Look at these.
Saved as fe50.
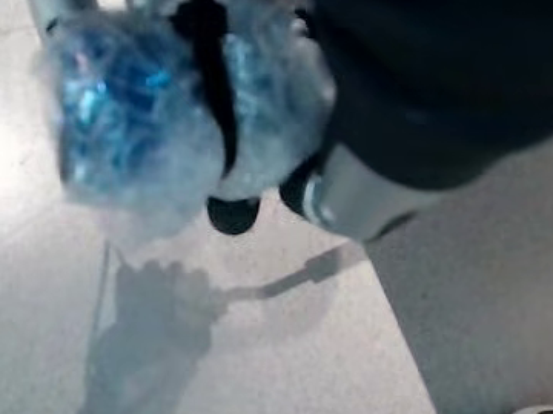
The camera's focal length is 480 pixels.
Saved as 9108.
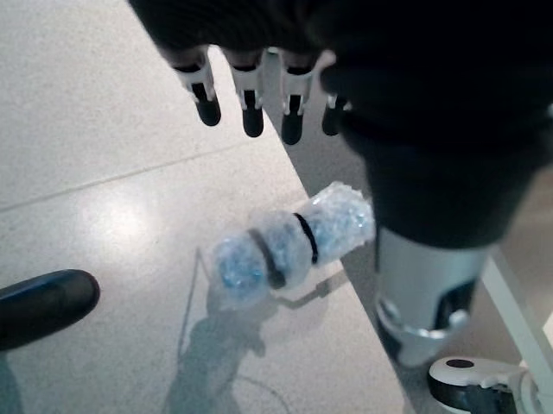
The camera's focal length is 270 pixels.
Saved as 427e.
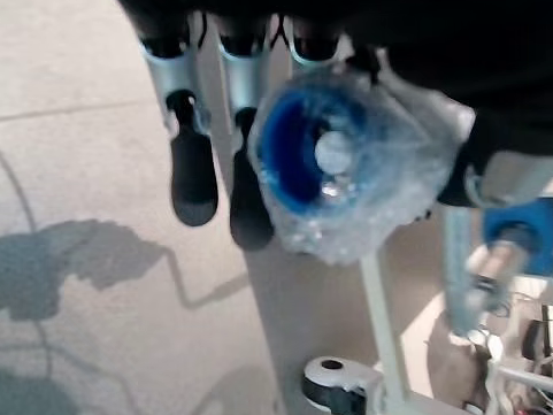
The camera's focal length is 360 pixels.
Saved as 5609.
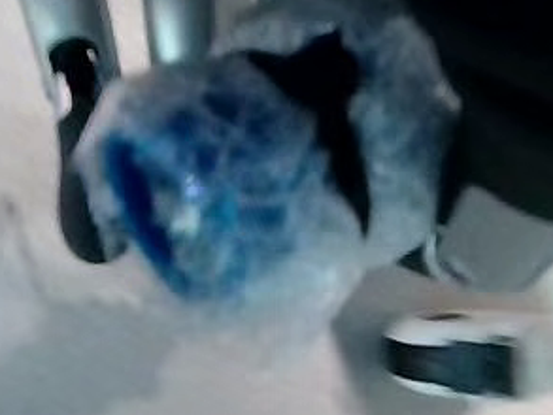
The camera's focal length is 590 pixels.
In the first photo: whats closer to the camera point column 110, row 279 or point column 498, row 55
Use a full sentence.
Depth-wise, of point column 110, row 279 and point column 498, row 55, the nearer is point column 498, row 55.
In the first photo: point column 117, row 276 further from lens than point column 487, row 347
no
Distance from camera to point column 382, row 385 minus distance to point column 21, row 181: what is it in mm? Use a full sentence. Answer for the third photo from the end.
Relative to point column 21, row 181, point column 382, row 385 is further back by 69 mm.
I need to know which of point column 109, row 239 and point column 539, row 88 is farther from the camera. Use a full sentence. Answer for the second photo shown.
Comparing how far point column 109, row 239 and point column 539, row 88 are from the camera, the farther is point column 109, row 239.
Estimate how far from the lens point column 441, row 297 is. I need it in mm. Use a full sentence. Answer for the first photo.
The depth of point column 441, row 297 is 534 mm.
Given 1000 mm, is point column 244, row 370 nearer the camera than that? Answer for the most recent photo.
yes
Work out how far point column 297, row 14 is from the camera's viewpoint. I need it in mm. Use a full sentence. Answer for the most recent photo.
From the lens, point column 297, row 14 is about 165 mm away.
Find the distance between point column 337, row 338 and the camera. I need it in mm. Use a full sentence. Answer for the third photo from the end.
By my estimate, point column 337, row 338 is 469 mm from the camera.
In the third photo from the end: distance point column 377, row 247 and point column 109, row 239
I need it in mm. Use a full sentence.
Measured point to point, point column 377, row 247 and point column 109, row 239 are 432 mm apart.
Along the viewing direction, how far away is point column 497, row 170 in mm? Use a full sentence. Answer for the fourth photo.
Relative to the camera, point column 497, row 170 sits at a depth of 106 mm.
